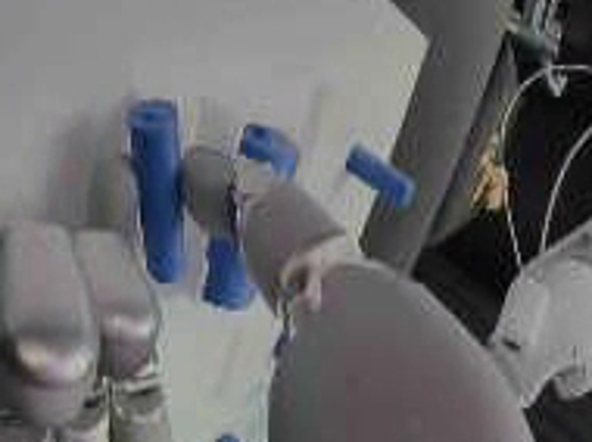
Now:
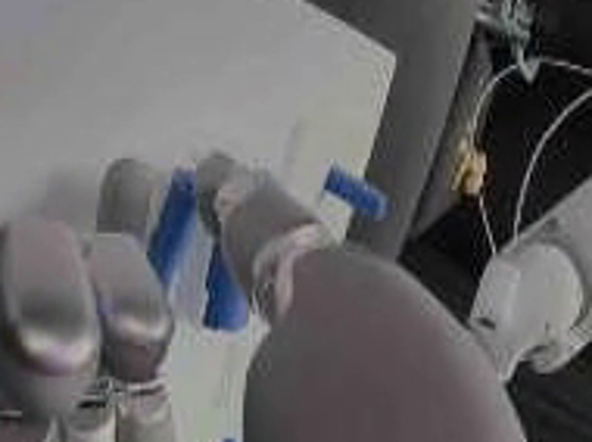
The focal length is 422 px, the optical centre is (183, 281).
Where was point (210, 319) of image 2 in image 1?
[210, 293]
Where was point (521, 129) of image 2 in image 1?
[549, 141]
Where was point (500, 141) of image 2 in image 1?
[526, 154]
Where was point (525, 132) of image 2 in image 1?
[553, 144]
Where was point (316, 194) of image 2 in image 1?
[338, 172]
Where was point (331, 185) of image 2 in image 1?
[354, 164]
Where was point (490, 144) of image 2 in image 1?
[515, 158]
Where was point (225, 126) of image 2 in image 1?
[239, 76]
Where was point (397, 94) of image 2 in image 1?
[425, 84]
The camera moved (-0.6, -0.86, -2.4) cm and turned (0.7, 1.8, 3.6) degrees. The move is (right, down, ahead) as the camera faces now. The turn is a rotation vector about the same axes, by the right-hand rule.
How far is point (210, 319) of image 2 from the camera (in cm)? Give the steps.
Same point in image 1: (210, 293)
Lens distortion: too large to triangulate
Estimated depth ≈ 19.9 cm
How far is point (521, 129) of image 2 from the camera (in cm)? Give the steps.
Same point in image 1: (549, 141)
Lens distortion: too large to triangulate
Estimated depth ≈ 222.3 cm
